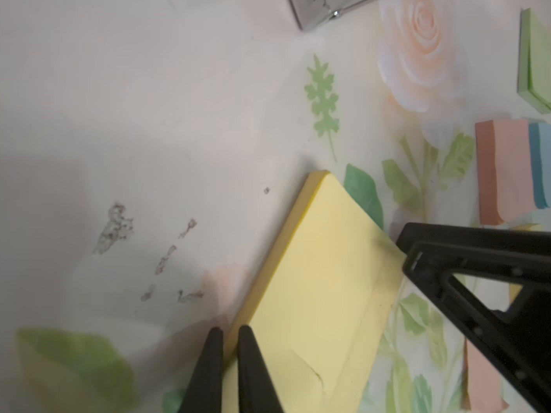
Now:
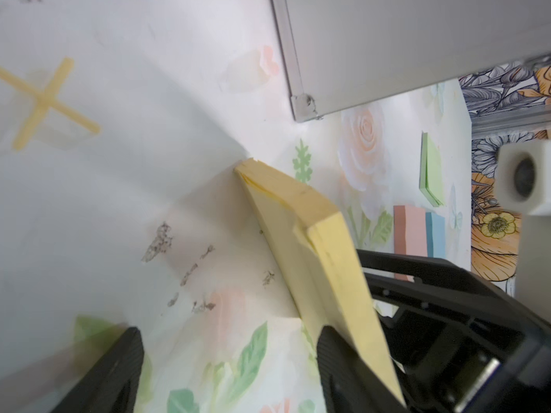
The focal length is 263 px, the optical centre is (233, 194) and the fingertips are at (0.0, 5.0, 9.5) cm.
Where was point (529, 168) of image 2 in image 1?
out of view
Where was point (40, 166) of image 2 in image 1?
out of view
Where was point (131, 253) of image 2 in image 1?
[77, 246]
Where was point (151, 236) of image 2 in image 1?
[102, 221]
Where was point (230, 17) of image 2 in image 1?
out of view
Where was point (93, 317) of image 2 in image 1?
[40, 328]
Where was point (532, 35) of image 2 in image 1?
out of view
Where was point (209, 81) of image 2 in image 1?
out of view
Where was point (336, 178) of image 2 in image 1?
[378, 100]
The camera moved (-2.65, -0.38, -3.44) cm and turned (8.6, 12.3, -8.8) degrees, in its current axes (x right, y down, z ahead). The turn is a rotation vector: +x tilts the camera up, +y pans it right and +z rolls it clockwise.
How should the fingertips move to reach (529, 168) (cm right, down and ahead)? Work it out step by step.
Same point in image 1: out of view, so can't triangulate
Depth: about 13.3 cm
Right of the camera = (x - centre x) * depth / focal length = (529 - 233) * 13.3 / 263 = 15.0 cm
Down from the camera = (y - centre y) * depth / focal length = (168 - 194) * 13.3 / 263 = -1.3 cm
Offset = (right, down, depth) - fingertips = (15.0, -1.3, 13.3) - (0.0, 5.0, 9.5) = (15.0, -6.3, 3.8) cm
Between the fingers? no
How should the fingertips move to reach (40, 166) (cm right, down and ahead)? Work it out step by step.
Same point in image 1: out of view, so can't triangulate
Depth: about 8.1 cm
Right of the camera = (x - centre x) * depth / focal length = (40 - 233) * 8.1 / 263 = -5.9 cm
Down from the camera = (y - centre y) * depth / focal length = (166 - 194) * 8.1 / 263 = -0.9 cm
Offset = (right, down, depth) - fingertips = (-5.9, -0.9, 8.1) - (0.0, 5.0, 9.5) = (-5.9, -5.9, -1.4) cm
Between the fingers? no
